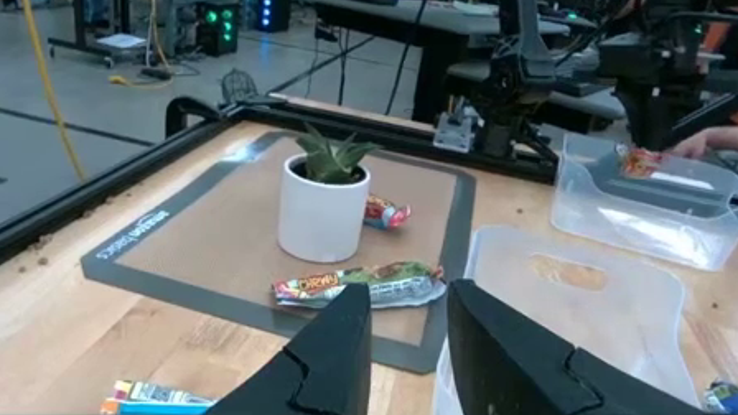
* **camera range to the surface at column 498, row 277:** 16 inches
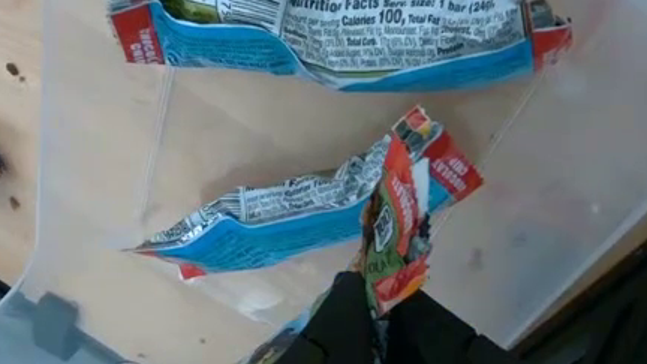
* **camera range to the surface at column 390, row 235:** 4 inches
